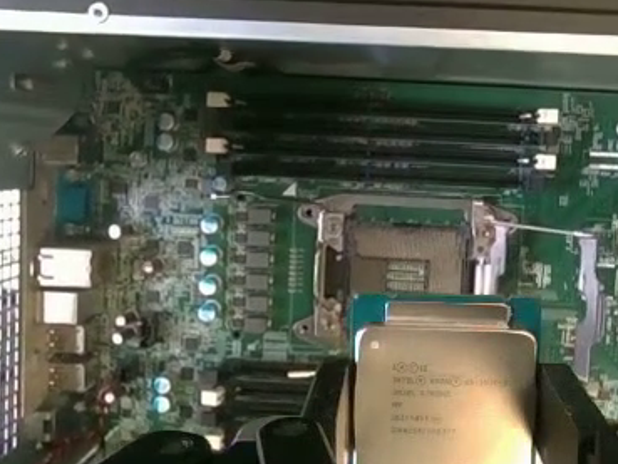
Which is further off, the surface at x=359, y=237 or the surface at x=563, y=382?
The surface at x=359, y=237 is further.
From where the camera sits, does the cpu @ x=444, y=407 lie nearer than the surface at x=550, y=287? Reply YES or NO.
YES
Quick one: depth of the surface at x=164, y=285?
Roughly 33.0 cm.
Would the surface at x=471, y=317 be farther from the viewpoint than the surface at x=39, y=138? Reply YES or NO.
NO
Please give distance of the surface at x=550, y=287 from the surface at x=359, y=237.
About 9.4 cm.
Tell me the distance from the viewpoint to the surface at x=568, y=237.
Roughly 30.0 cm from the viewpoint.
